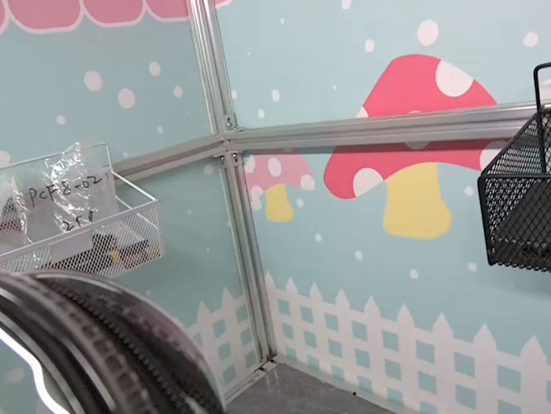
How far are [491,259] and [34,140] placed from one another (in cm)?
60.2

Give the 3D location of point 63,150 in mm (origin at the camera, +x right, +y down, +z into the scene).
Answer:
(-315, -78, 693)

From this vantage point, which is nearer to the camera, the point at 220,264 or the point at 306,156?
the point at 306,156

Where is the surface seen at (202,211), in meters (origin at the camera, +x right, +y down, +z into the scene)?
(-0.139, 0.009, 0.876)

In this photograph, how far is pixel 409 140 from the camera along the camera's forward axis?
2.121 feet

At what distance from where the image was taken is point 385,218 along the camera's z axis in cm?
70.7

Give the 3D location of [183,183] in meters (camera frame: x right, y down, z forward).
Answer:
(-0.168, -0.038, 0.847)

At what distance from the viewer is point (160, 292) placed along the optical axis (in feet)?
2.685

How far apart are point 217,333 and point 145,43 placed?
0.508 meters

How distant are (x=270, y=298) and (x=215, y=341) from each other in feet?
0.454

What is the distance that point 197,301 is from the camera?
34.47 inches

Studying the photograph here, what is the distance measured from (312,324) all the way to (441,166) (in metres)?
0.396

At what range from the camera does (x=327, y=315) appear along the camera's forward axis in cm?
85.2

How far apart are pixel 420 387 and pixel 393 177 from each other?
0.316 metres

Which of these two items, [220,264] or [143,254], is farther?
[220,264]

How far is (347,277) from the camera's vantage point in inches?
31.19

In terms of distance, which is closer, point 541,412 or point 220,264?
point 541,412

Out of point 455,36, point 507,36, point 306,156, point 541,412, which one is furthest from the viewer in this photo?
point 306,156

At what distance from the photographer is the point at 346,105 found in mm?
703

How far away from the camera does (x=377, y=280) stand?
747mm

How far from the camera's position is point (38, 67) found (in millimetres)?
666

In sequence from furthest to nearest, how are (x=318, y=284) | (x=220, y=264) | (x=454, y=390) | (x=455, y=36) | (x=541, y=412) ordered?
(x=220, y=264), (x=318, y=284), (x=454, y=390), (x=541, y=412), (x=455, y=36)

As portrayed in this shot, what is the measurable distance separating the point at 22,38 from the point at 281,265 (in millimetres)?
549
